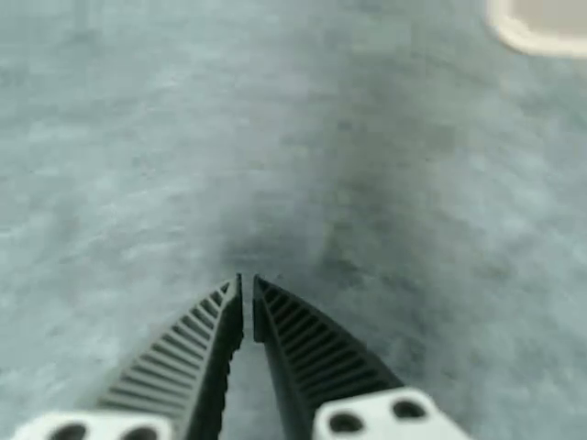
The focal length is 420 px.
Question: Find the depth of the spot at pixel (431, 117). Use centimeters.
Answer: 15.1 cm

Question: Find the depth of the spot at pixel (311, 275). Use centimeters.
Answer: 15.0 cm

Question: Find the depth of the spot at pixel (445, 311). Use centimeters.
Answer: 15.0 cm

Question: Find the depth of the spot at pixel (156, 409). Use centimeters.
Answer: 7.8 cm

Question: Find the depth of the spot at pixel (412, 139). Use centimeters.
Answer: 15.1 cm

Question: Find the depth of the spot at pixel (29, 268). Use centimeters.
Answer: 15.0 cm

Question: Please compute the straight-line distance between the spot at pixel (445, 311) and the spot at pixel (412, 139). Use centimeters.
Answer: 6.3 cm

